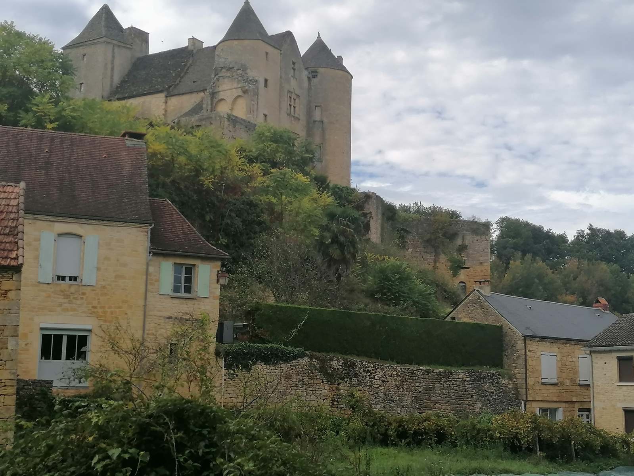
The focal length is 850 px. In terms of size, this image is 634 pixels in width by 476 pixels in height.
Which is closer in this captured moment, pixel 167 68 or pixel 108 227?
pixel 108 227

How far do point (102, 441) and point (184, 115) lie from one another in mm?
38237

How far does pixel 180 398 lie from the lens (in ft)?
27.9

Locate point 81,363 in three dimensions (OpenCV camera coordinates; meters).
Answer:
(-5.56, 2.96, 20.02)

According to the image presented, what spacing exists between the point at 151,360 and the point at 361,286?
15704 millimetres

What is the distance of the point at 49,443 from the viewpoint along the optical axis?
813cm

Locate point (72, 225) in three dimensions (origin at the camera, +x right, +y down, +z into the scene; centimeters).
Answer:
(-609, -31, 2111)

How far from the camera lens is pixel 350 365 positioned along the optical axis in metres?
24.7

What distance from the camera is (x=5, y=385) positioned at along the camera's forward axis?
454 inches

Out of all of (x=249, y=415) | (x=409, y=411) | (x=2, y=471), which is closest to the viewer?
(x=2, y=471)

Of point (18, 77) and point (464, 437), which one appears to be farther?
point (18, 77)

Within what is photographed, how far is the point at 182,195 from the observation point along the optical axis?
30.6 meters

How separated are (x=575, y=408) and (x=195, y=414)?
24144 millimetres

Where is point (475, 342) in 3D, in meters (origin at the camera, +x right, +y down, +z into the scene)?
(5.37, 3.56, 28.77)

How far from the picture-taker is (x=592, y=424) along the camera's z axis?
24.5 m

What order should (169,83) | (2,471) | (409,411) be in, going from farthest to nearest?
1. (169,83)
2. (409,411)
3. (2,471)

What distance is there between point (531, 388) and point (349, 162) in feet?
83.7

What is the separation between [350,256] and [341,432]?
13.8m

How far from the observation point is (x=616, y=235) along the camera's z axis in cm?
7744

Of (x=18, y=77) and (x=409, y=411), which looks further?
(x=18, y=77)

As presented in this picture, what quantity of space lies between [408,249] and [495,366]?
20504 millimetres

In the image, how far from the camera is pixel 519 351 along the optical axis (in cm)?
2916

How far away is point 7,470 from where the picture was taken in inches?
316
